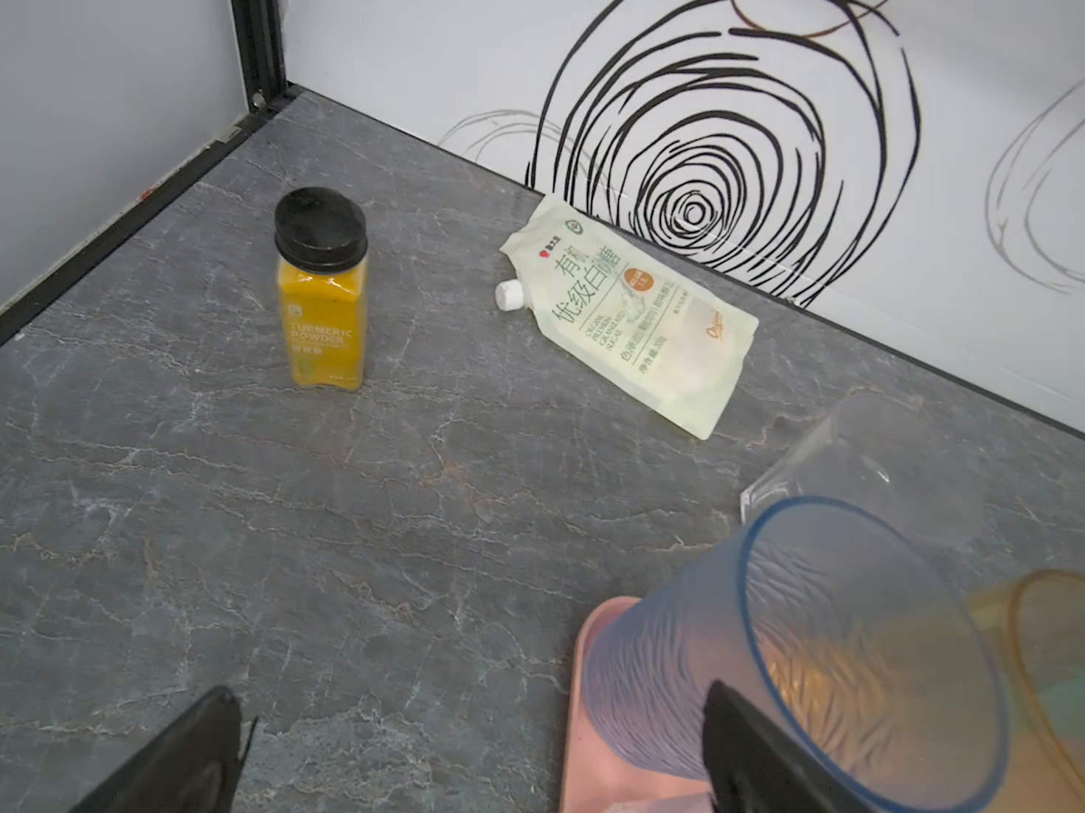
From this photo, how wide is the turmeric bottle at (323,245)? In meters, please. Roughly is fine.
0.04 m.
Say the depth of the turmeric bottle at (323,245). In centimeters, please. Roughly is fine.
23 cm.
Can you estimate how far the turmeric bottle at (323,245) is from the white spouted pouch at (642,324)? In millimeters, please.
251 mm.
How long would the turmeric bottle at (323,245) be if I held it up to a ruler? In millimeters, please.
103 mm.
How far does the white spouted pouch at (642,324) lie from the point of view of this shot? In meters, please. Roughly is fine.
0.38 m.
